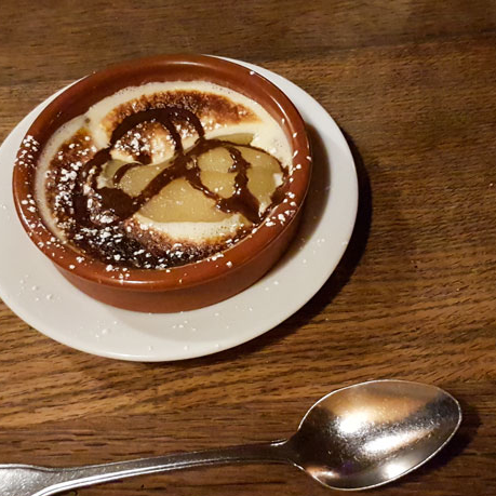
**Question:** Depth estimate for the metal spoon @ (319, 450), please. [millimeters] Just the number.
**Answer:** 298

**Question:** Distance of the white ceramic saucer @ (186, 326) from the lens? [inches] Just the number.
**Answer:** 12.3

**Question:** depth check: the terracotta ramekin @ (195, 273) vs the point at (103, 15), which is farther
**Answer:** point at (103, 15)

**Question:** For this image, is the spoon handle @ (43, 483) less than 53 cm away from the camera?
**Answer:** yes

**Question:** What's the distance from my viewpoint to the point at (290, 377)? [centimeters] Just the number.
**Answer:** 31.9

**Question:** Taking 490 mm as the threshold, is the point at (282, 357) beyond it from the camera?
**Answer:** no

